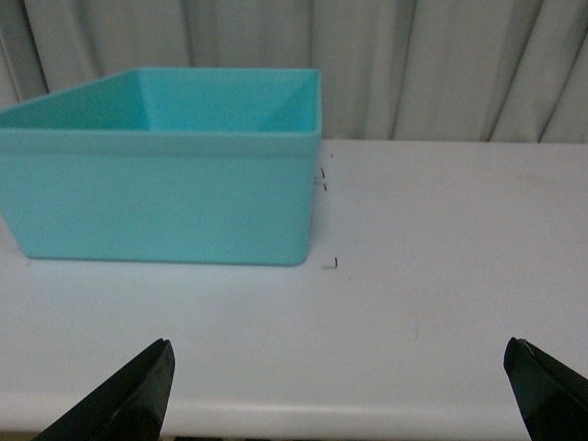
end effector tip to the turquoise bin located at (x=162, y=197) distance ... 25.0 centimetres
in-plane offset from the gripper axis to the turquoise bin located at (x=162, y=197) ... left 11.1 centimetres and down 5.1 centimetres
